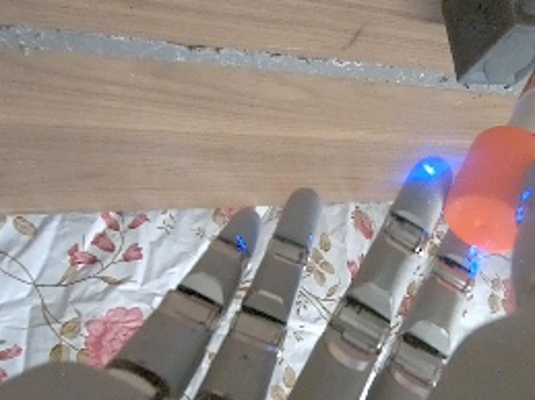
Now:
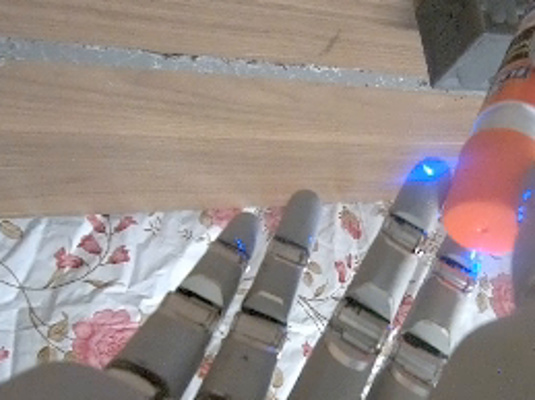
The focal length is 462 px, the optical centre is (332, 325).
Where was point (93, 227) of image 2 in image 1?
[107, 225]
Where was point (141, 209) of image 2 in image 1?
[154, 206]
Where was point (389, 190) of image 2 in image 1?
[392, 190]
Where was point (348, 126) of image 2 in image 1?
[365, 123]
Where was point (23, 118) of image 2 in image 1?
[43, 111]
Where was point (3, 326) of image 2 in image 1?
[15, 323]
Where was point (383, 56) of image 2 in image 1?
[405, 51]
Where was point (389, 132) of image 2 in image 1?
[406, 130]
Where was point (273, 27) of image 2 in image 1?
[298, 19]
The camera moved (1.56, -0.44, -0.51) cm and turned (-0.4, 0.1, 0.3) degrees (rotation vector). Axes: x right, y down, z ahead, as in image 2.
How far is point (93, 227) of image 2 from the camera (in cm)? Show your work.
Same point in image 1: (107, 225)
Lens distortion: small, but non-square pixels can throw off triangulation
Depth by eye ≈ 52.1 cm
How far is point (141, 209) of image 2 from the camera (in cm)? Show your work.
Same point in image 1: (154, 206)
Lens distortion: small, but non-square pixels can throw off triangulation
Depth by eye ≈ 53.0 cm
